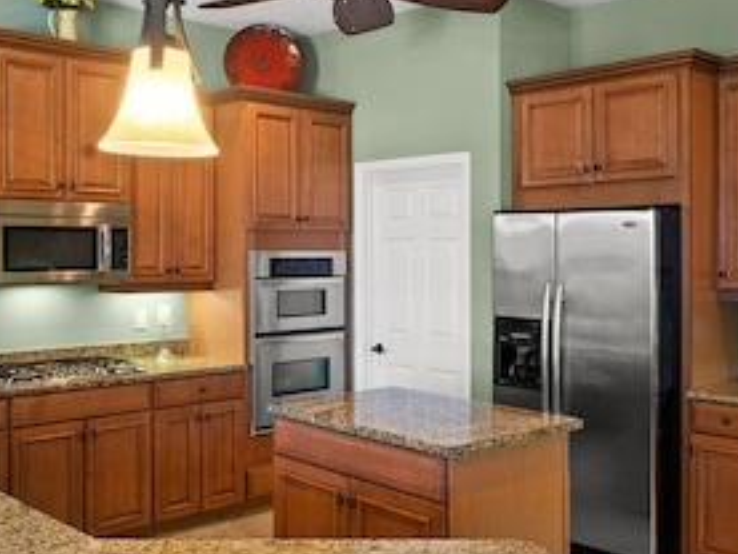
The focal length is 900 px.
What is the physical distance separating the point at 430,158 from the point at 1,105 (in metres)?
2.26

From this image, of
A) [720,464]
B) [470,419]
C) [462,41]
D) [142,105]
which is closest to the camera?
[142,105]

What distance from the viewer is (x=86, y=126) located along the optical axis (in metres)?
4.54

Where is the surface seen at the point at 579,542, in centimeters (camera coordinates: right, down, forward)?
(101, 128, 442)

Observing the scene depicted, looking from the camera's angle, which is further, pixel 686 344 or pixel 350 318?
pixel 350 318

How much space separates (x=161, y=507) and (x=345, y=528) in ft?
5.69

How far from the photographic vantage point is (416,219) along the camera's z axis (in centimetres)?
527

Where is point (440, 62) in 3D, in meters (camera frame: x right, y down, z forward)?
(0.40, -1.21, 5.03)

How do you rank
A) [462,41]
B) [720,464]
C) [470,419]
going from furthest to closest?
[462,41]
[720,464]
[470,419]

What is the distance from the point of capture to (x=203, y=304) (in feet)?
17.4

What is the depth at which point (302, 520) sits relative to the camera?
3.40 metres

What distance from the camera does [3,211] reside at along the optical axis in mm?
4229

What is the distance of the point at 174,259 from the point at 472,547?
3498mm

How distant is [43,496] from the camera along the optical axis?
4.17 m

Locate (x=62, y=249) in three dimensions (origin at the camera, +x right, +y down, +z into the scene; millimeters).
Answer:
(-1531, -142, 4469)

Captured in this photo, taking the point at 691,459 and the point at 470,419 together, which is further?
the point at 691,459

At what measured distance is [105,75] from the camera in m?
4.58

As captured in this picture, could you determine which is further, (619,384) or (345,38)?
(345,38)

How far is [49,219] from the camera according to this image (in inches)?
173

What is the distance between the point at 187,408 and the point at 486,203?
193 cm

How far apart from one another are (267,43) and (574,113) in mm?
1876

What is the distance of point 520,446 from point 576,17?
10.0 ft

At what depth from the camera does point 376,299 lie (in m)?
5.52
